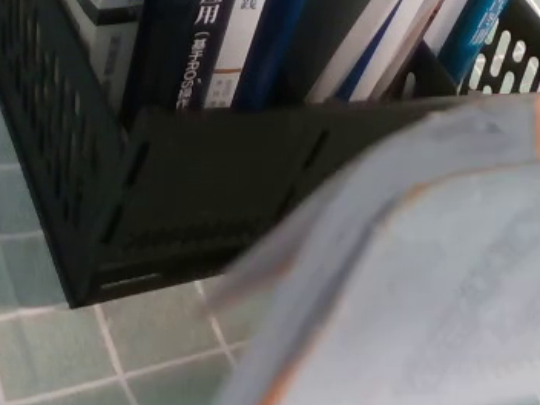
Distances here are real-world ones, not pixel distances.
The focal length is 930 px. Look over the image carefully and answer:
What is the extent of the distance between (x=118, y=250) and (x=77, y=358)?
0.052 meters

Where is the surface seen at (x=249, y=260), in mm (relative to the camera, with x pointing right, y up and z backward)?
(-10, -28, -460)

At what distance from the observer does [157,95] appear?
387 millimetres

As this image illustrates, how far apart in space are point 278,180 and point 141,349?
0.324ft

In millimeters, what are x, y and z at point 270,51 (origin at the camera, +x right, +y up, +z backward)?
(0, 63, -385)

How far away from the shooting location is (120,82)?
0.401m

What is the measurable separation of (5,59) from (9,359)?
158 mm

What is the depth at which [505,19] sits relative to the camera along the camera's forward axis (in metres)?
0.528

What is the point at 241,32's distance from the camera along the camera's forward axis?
362 millimetres

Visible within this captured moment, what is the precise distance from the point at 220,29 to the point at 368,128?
0.273 ft

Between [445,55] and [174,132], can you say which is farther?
[445,55]

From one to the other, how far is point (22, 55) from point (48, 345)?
139 mm

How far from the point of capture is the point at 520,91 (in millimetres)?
530

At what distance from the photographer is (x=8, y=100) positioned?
0.490 meters

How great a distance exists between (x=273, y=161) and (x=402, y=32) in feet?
0.283

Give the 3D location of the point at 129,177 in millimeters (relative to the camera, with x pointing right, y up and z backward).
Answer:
(-53, 10, -360)

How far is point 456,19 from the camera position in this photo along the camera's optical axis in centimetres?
46.3

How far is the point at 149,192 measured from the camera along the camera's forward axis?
375 mm

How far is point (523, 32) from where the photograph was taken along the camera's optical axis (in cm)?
51.8
